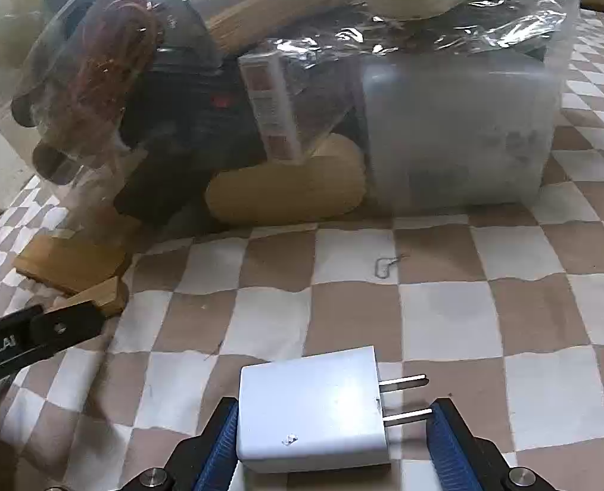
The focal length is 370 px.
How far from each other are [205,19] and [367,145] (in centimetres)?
9.2

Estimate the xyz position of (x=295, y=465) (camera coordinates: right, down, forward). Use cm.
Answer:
(-0.3, 6.5, 9.6)

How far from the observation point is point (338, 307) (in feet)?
0.506

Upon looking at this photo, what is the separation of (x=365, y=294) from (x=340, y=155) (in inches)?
2.65

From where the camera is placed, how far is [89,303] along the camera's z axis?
0.148 m

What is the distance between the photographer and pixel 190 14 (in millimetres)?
124

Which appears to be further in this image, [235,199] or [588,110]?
[588,110]

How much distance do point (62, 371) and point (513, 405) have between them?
0.224m

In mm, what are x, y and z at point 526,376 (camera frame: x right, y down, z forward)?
(81, 45, 109)

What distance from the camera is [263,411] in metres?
0.105

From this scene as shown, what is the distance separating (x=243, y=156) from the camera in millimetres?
181

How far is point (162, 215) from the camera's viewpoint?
22.3cm

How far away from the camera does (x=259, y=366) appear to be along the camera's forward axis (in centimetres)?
11.8

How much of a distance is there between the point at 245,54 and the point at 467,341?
14.6cm

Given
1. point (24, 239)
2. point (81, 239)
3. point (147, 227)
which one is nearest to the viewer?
point (147, 227)

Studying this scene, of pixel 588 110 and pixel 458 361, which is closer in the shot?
pixel 458 361

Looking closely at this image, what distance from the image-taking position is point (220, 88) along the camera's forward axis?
153 mm

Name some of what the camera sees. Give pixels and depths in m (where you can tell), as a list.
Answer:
- white plug charger (313,416): 0.099 m
- clear plastic container (460,134)
